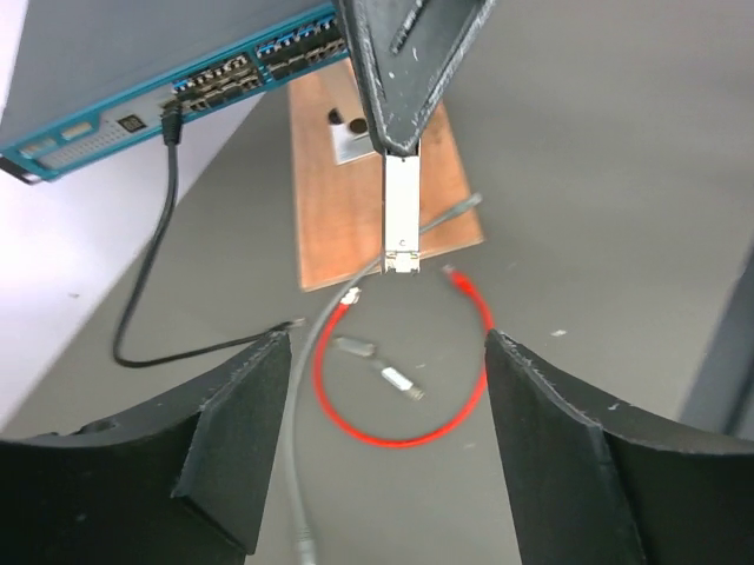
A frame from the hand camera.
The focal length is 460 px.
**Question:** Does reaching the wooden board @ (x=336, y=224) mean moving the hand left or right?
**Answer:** left

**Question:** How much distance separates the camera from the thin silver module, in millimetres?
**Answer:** 177

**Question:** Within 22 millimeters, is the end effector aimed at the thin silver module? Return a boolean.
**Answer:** true

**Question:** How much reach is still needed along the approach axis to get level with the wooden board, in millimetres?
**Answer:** 352

